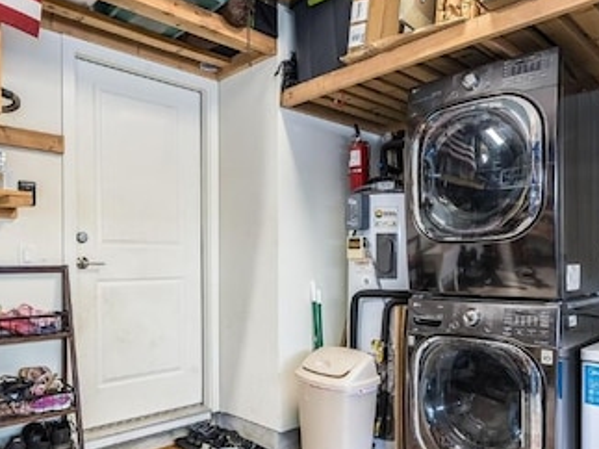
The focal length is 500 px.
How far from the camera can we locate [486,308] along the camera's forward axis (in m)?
1.91

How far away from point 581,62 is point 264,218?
67.9 inches

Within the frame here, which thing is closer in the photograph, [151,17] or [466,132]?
[466,132]

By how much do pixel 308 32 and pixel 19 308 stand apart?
2.04 meters

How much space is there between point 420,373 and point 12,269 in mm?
1965

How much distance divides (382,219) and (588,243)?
99cm

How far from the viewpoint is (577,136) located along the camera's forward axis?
196cm

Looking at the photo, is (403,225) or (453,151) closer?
(453,151)

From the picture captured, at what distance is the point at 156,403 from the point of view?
115 inches

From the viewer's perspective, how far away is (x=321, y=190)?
2990 millimetres

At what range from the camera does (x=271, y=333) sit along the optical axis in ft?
9.03

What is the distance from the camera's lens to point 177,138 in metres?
3.11

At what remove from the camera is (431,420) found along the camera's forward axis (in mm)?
2071

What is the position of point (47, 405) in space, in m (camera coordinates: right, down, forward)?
(-1.10, 0.80, 2.21)

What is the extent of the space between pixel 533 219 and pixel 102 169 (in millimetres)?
2210

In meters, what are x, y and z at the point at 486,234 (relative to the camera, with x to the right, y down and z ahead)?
(0.76, 0.05, 1.96)

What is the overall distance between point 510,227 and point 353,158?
3.97 ft

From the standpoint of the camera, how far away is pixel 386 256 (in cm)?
261

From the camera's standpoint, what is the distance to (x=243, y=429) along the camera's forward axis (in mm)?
2941

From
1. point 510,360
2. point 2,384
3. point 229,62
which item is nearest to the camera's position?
point 510,360

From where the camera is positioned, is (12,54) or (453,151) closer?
(453,151)

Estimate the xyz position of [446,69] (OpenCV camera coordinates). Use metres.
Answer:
(0.67, -0.70, 2.25)

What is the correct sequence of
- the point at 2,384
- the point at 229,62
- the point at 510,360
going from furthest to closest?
the point at 229,62 > the point at 2,384 > the point at 510,360
